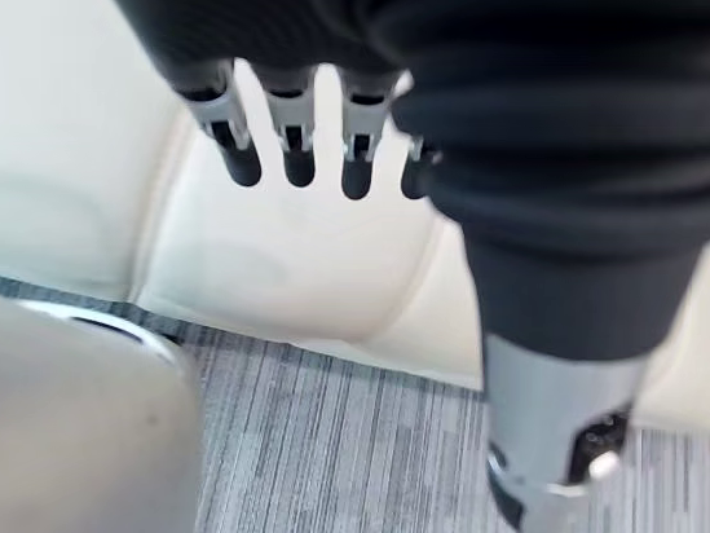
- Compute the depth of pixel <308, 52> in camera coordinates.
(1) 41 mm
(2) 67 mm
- (2)
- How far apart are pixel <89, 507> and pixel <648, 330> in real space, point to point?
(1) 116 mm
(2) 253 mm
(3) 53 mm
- (1)
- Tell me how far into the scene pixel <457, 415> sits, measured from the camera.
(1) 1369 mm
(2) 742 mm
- (2)
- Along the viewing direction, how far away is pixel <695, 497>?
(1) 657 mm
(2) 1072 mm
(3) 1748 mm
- (2)
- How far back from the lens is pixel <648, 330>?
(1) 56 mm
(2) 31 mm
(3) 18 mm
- (1)
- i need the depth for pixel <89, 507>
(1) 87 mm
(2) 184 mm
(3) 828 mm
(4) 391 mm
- (1)
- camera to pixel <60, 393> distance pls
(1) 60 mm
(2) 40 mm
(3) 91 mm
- (3)
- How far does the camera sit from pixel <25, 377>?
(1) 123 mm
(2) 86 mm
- (2)
